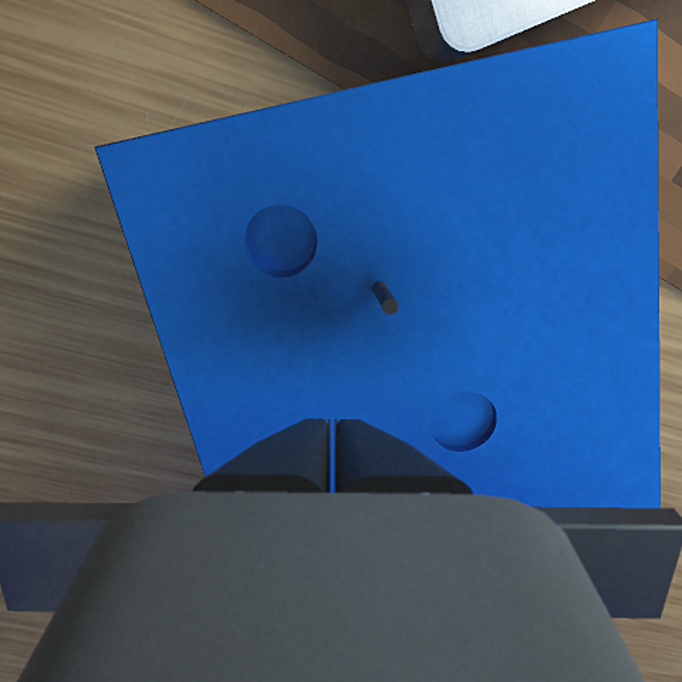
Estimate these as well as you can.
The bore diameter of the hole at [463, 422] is 2.5 cm.
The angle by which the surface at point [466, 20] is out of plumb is 90°.
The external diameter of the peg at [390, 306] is 0.5 cm.
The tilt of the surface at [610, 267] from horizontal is 0°.
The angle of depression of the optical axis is 70°.
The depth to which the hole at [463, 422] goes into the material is 0.4 cm.
